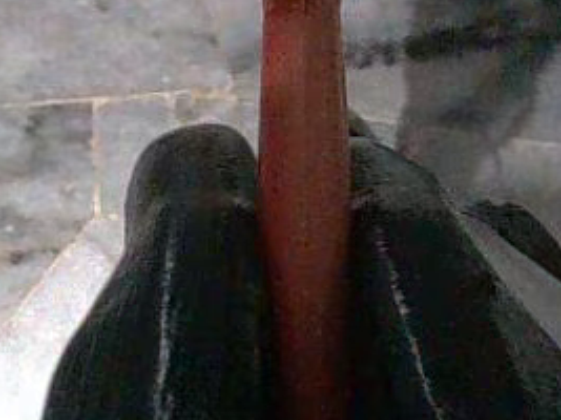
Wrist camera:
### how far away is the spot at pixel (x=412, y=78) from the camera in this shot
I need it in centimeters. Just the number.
62.4

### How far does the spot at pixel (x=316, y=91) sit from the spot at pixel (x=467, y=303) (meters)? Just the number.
0.022

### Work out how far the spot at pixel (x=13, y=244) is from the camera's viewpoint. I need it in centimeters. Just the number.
63.4

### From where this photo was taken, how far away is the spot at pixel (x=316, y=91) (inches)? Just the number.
2.9

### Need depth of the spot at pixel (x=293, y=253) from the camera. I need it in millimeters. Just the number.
71

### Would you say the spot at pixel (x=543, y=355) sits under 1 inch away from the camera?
nope

